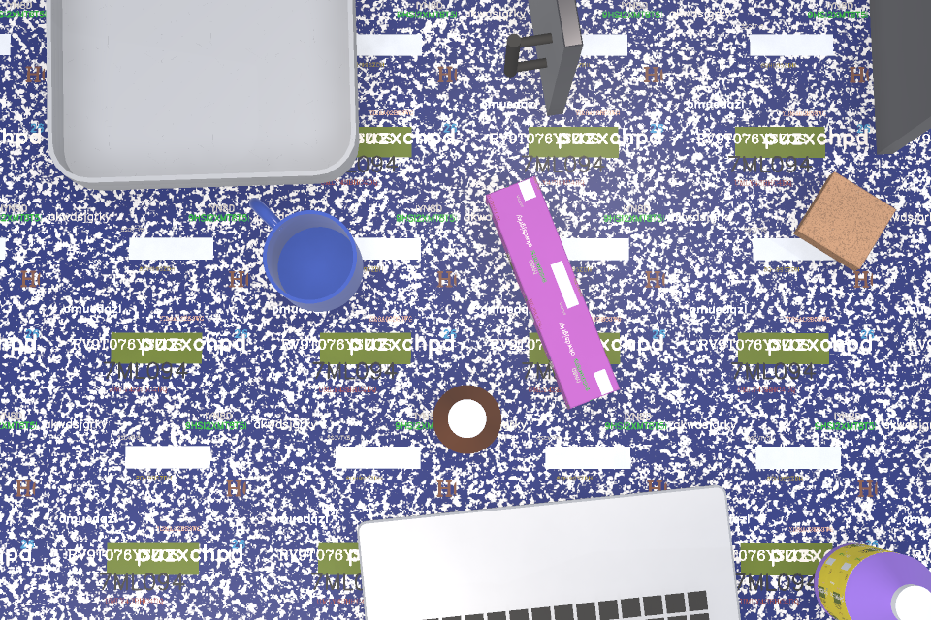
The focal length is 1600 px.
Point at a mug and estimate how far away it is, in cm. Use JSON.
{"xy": [310, 258], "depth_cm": 138.8}
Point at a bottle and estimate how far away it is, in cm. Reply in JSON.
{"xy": [466, 419], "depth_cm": 124.3}
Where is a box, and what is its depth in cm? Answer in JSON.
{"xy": [551, 293], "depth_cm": 135.0}
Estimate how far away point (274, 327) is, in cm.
138.7
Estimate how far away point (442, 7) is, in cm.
141.0
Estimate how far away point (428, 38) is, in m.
1.408
